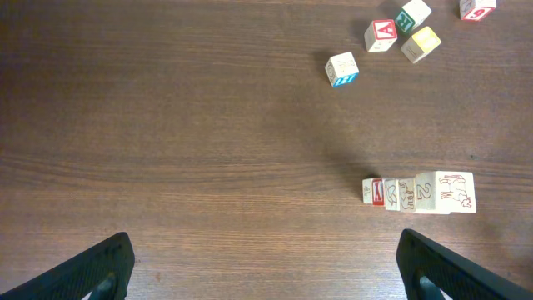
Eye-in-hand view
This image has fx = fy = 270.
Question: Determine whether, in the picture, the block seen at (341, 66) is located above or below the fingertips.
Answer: above

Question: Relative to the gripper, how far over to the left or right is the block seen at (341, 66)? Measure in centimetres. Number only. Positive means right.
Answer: 9.7

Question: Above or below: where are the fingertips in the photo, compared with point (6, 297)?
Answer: above

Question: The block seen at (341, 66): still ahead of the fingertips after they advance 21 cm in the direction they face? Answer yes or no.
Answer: yes

